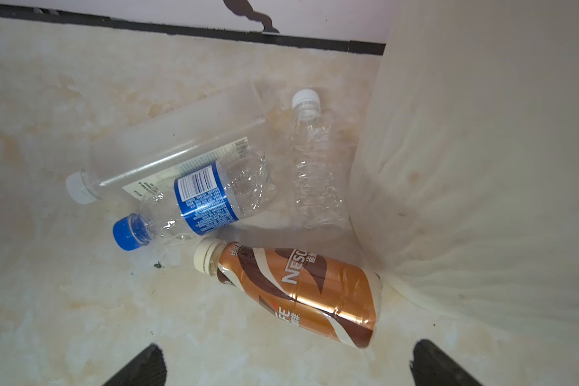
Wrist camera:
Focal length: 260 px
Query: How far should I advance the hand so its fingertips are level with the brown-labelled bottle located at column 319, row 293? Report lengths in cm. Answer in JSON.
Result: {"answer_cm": 8.6}
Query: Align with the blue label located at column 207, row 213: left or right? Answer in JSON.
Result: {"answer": "left"}
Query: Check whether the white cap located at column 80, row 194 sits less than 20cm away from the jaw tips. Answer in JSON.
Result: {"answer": false}
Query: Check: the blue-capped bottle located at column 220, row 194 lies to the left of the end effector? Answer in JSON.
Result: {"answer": true}
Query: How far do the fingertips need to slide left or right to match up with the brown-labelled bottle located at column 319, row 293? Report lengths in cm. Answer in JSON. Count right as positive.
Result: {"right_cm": 2.7}
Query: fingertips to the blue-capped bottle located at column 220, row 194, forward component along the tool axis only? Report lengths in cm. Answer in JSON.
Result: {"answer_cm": 14.7}
